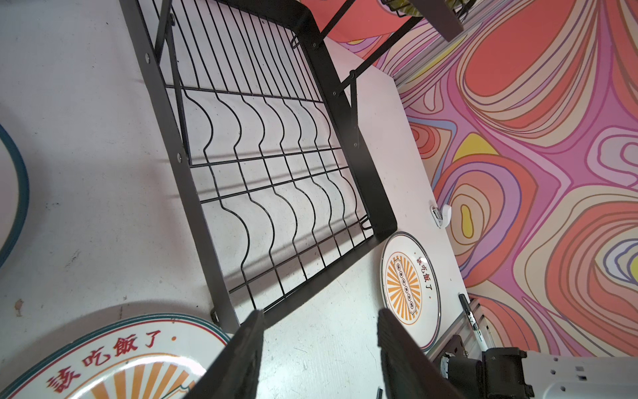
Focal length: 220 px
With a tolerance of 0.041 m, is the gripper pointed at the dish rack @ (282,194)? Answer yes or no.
No
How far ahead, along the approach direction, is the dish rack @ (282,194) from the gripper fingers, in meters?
0.210 m
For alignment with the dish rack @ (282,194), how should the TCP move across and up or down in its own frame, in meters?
Left: 0.049 m, down: 0.046 m
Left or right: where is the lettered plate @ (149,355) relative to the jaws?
Left
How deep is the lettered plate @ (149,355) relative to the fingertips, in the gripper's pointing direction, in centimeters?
4.9 cm
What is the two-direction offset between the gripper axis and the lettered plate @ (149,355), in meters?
Left: 0.139 m, down: 0.102 m
